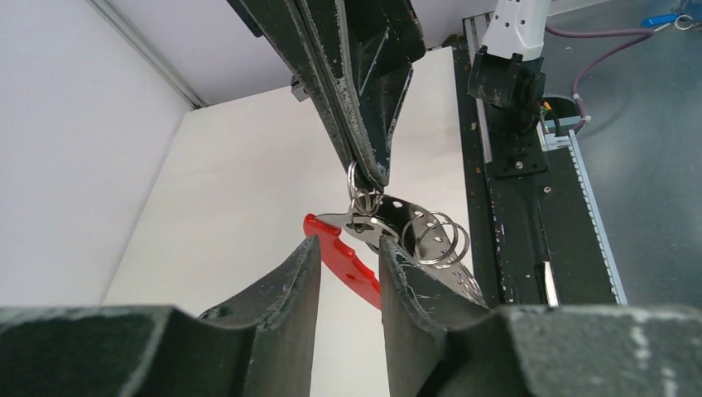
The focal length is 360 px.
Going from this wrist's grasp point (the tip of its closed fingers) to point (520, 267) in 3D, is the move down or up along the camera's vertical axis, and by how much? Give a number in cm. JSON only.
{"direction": "down", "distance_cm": 7.0}

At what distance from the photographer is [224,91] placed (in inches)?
37.85

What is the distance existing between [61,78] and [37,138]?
135 millimetres

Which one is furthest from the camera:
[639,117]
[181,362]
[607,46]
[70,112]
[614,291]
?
[70,112]

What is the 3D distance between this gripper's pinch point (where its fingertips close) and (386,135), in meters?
0.050

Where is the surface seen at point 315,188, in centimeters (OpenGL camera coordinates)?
(-6.9, 2.2, -66.0)

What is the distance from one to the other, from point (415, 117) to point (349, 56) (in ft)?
1.779

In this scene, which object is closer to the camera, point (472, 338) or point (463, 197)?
point (472, 338)

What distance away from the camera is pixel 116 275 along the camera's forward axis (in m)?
0.728

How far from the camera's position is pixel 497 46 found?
1.459 feet

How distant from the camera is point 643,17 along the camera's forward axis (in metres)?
0.589

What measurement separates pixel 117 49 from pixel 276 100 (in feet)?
1.200

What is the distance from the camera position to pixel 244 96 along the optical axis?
3.192 ft

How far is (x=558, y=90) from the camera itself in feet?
1.888

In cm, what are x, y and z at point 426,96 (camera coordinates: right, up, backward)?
(14.0, 19.7, -67.7)

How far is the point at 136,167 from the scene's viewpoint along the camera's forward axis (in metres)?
0.809

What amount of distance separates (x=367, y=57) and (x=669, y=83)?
1.912 ft

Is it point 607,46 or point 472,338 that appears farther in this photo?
point 607,46

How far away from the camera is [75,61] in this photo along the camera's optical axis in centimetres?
70.7

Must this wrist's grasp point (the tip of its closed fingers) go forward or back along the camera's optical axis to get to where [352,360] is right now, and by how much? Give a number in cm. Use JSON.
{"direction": "forward", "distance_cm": 32.7}

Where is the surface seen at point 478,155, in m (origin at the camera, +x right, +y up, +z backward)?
(0.204, 0.073, -0.576)

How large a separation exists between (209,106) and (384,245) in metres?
0.998

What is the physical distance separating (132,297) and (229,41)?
59.6cm

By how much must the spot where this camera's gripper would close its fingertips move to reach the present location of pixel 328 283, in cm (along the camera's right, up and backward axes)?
(-3.7, -11.1, -40.1)

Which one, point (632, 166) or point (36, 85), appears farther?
point (36, 85)

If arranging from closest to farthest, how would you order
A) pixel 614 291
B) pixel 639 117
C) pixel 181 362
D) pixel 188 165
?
pixel 181 362 → pixel 614 291 → pixel 639 117 → pixel 188 165

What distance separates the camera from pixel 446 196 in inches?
21.78
